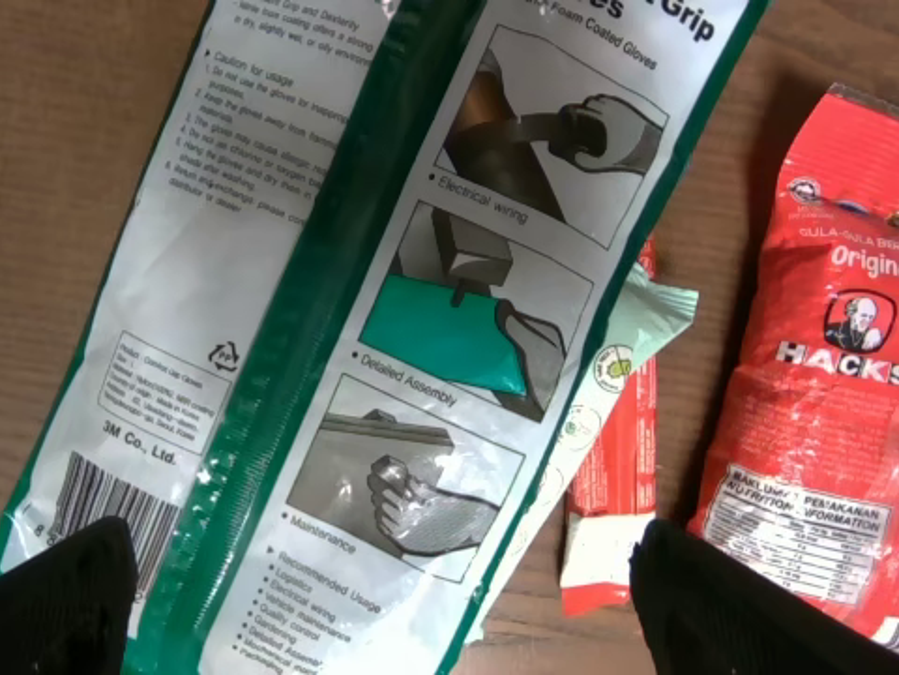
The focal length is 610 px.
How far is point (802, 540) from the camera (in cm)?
16.9
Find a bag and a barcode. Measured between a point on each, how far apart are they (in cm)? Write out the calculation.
Bag: pixel (323, 484), depth ≈ 15.3 cm
Barcode: pixel (98, 495), depth ≈ 16.3 cm
Offset across the image ≈ 6.2 cm
Depth offset = 16.3 - 15.3 = 1.0 cm
Total distance = sqrt(offset across the image^2 + depth offset^2) = sqrt(6.2^2 + 1.0^2) = 6.3 cm
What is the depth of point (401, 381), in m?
0.149
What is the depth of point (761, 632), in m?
0.065
